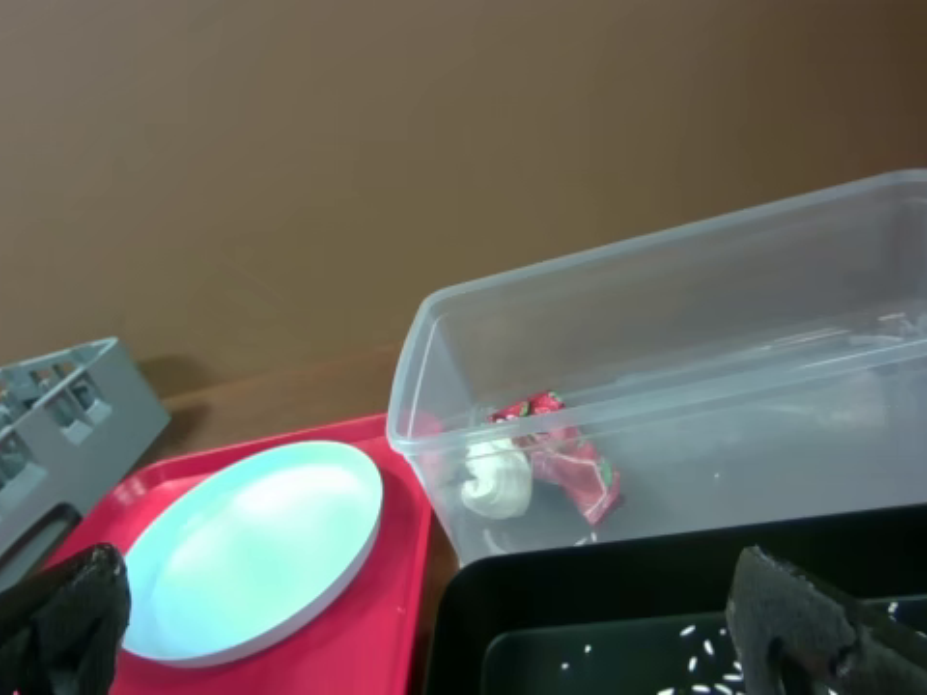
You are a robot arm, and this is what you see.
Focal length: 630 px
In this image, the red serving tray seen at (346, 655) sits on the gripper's left.
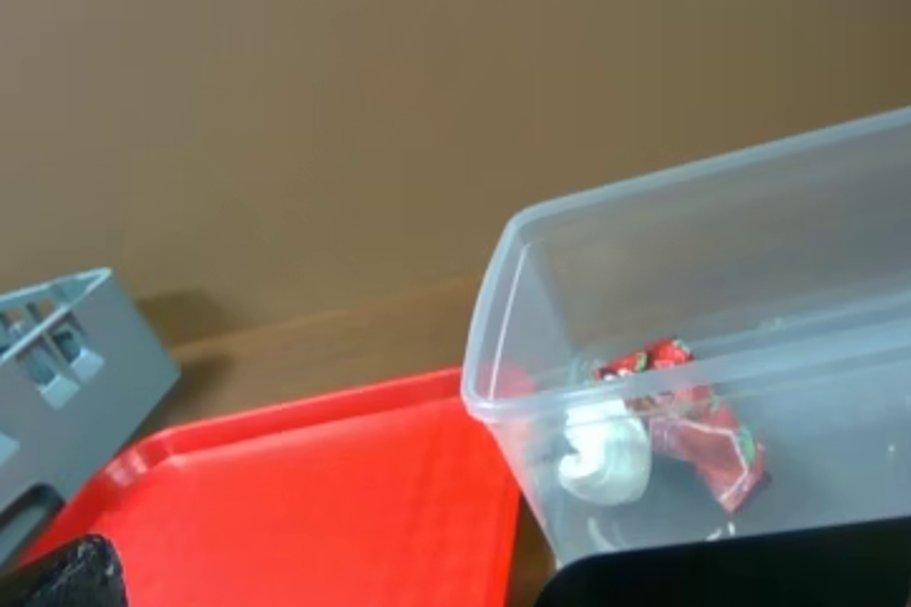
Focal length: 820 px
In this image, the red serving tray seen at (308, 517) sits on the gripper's left.
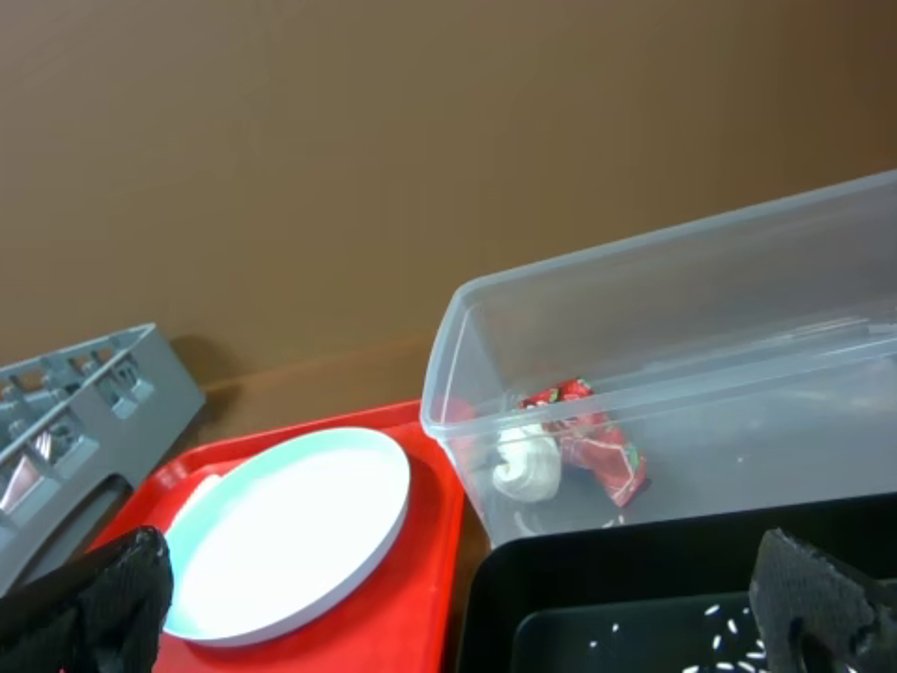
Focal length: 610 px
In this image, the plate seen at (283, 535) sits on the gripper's left.
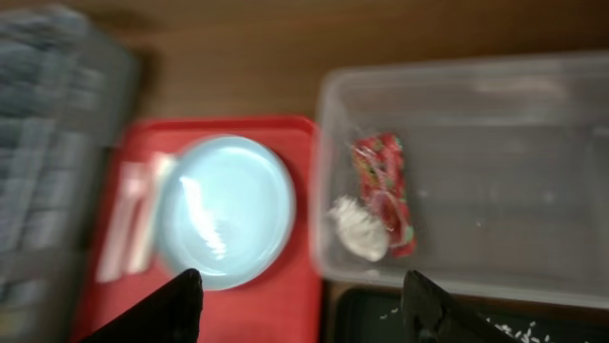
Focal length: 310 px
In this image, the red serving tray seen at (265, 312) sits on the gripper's left.
